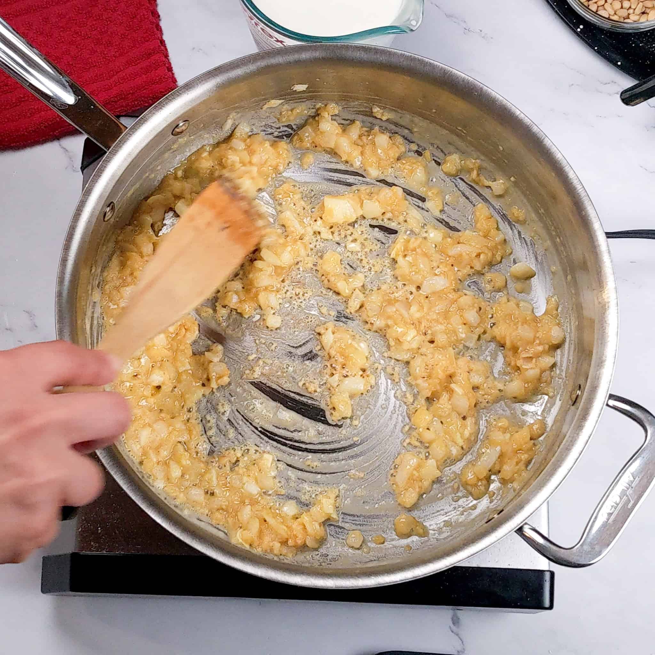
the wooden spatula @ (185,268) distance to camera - 0.49 meters
